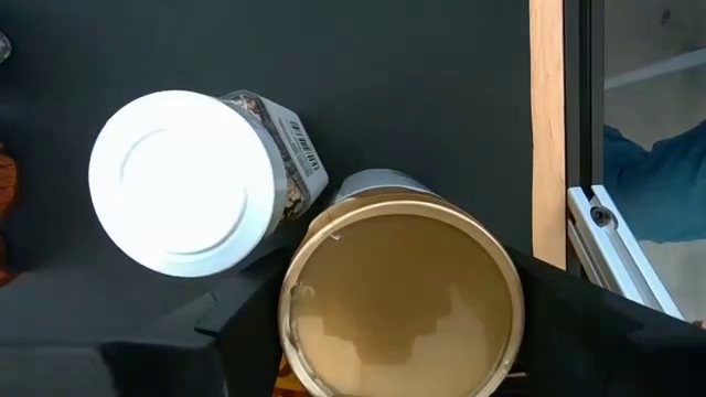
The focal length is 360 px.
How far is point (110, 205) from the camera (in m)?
0.082
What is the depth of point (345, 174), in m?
0.186
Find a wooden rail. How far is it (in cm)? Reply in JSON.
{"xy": [547, 121], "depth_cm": 18.4}
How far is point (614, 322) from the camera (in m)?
0.060
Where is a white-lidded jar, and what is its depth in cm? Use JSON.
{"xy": [181, 181], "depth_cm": 8.1}
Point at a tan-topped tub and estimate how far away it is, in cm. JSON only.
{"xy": [403, 292], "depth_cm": 8.2}
